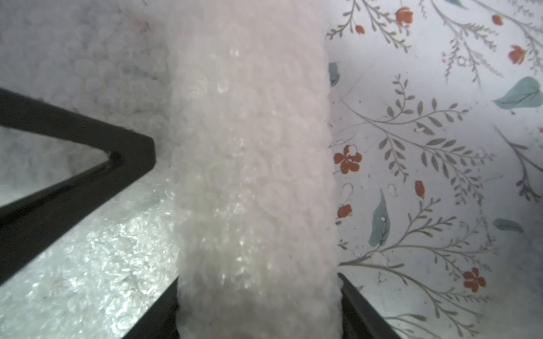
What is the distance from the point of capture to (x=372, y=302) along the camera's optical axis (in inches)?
4.99

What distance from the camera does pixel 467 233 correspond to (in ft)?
0.439

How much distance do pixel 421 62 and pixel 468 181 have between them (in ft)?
0.252

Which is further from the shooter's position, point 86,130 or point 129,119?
point 129,119

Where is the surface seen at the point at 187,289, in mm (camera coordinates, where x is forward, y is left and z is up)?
(71, 30, -40)

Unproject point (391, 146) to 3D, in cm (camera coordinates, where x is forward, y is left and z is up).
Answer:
(13.1, -7.5, 1.3)

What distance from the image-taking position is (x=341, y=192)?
5.01 inches

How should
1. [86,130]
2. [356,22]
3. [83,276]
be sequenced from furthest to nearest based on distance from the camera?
[356,22] > [83,276] > [86,130]

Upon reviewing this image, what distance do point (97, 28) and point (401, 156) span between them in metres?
0.199

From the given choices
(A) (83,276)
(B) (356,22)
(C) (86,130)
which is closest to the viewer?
(C) (86,130)

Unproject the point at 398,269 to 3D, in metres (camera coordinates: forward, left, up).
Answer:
(0.129, -0.077, -0.058)

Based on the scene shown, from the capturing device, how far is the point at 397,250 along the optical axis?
0.424 feet

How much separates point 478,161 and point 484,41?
0.241 ft

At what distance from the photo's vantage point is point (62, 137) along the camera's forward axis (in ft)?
0.196

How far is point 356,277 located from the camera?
0.415 ft

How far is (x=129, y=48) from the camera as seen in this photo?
0.118 metres

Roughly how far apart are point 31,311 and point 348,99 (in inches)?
8.58

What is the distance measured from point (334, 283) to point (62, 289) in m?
0.148

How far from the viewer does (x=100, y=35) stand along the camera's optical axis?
116mm

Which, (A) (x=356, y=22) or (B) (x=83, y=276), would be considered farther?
(A) (x=356, y=22)

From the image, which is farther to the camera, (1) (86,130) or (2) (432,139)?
(2) (432,139)

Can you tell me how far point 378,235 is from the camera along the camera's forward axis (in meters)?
0.129
